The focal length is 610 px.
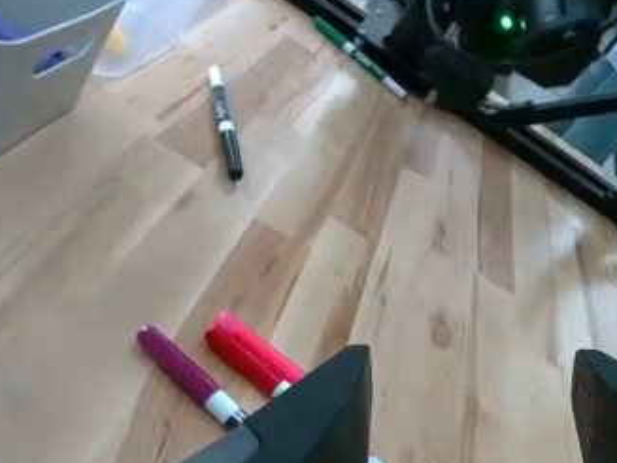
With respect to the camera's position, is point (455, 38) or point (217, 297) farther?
point (455, 38)

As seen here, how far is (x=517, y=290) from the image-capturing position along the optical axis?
0.540 metres

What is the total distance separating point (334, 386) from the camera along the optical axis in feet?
0.281

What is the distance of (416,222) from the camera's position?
21.35 inches

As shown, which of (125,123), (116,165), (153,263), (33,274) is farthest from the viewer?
(125,123)

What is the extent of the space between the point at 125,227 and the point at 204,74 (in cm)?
21.6

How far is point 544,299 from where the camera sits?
55.2cm

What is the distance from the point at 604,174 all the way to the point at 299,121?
0.534 m

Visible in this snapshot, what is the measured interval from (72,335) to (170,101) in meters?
0.235

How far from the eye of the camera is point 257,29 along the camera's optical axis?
67.6cm

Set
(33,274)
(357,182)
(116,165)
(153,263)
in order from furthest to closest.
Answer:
(357,182) → (116,165) → (153,263) → (33,274)

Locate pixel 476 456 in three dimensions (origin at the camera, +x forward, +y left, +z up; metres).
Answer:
(0.365, -0.105, -0.141)

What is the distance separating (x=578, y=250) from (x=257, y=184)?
1.364 ft

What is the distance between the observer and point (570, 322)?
0.546 m

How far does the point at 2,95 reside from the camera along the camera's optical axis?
13.17 inches

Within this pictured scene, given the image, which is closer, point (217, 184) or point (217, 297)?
point (217, 297)

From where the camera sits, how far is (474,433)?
37.9 cm

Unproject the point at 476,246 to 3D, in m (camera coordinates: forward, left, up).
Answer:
(0.563, -0.159, -0.014)

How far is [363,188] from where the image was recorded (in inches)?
21.36

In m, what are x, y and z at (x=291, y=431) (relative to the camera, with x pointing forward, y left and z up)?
(0.072, 0.002, -0.024)

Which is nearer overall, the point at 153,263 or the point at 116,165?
the point at 153,263

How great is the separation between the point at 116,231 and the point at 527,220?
0.462m
